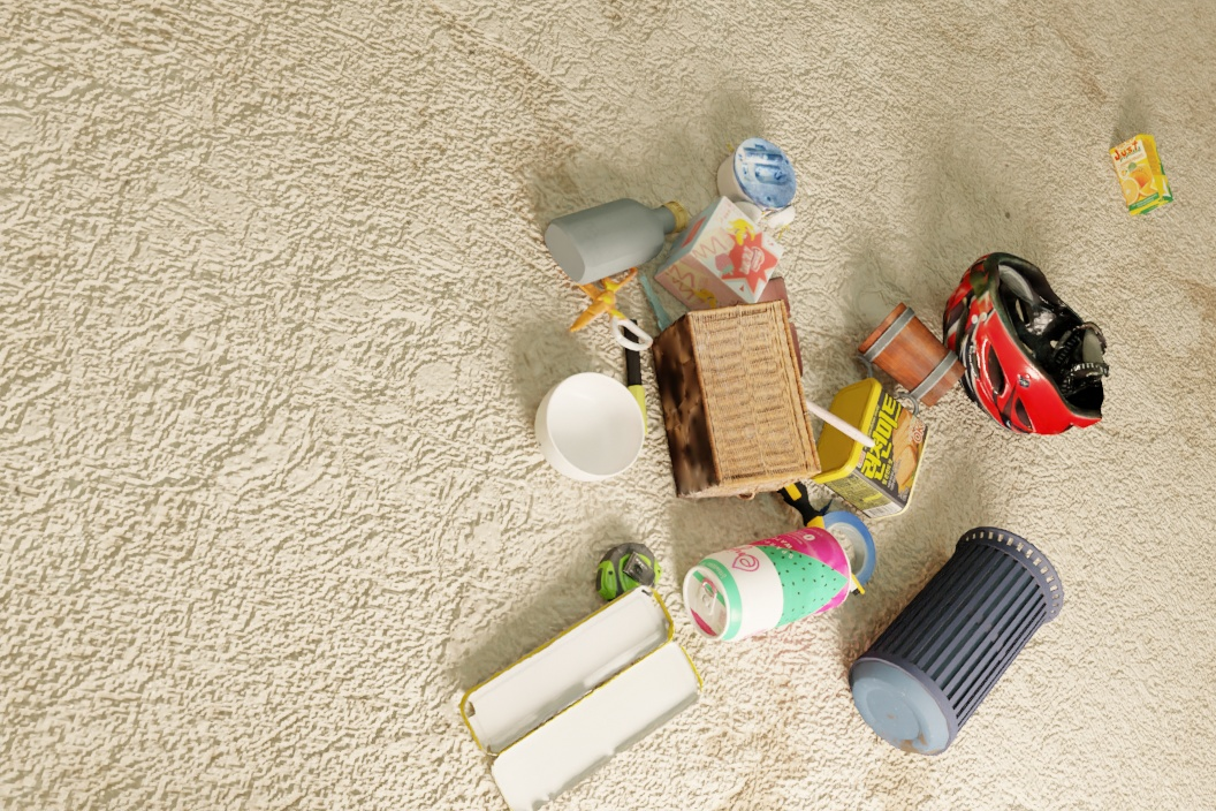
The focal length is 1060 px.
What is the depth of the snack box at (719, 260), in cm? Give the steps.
Edges: (755, 223), (683, 304)
Actual size ~ 11.9 cm
Size in the image = sqrt((755 - 683)**2 + (304 - 223)**2) = 108 px
Depth = focal length * actual size / size in the image = 1060 * 11.9 / 108 = 116.8 cm
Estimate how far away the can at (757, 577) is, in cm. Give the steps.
Edges: (686, 608), (846, 555)
Actual size ~ 17.1 cm
Size in the image = sqrt((846 - 686)**2 + (608 - 555)**2) = 169 px
Depth = focal length * actual size / size in the image = 1060 * 17.1 / 169 = 107.3 cm
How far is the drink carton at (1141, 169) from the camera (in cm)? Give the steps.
Edges: (1129, 139), (1153, 210)
Actual size ~ 12.2 cm
Size in the image = sqrt((1153 - 1129)**2 + (210 - 139)**2) = 75 px
Depth = focal length * actual size / size in the image = 1060 * 12.2 / 75 = 172.4 cm
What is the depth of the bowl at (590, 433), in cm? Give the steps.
Edges: (534, 426), (646, 426)
Actual size ~ 10.7 cm
Size in the image = 646 - 534 = 112 px
Depth = focal length * actual size / size in the image = 1060 * 10.7 / 112 = 101.3 cm
